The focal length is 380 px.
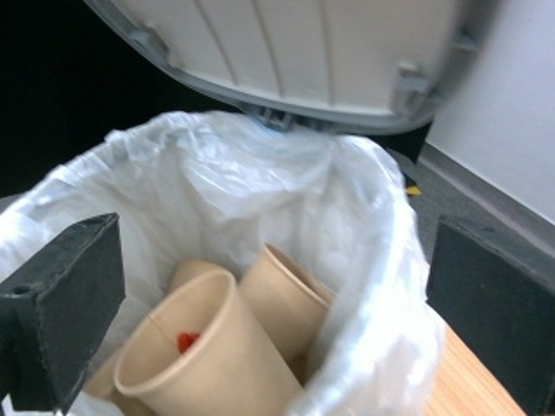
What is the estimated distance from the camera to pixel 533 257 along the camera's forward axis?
77 millimetres

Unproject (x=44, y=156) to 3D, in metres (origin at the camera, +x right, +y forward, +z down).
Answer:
(-0.782, 1.191, -0.172)

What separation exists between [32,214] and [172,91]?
1126 millimetres

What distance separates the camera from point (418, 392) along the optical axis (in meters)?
0.18

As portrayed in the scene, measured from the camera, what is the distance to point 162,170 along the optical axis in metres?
0.26

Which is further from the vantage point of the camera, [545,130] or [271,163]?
[545,130]

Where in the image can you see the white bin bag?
[361,260]

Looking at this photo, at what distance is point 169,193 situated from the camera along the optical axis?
0.892 ft

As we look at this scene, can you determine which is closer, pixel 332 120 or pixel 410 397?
pixel 410 397

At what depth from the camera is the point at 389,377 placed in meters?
0.15

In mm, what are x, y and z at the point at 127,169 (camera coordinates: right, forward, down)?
(-99, 241, -26)

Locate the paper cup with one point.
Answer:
(200,359)

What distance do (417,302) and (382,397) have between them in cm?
4.8

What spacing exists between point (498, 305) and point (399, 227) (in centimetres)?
10.9

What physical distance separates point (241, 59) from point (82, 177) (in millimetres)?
116

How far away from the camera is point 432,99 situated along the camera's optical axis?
6.95 inches

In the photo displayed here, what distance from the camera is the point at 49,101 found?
1.08m

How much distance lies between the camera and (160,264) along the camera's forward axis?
0.29 metres
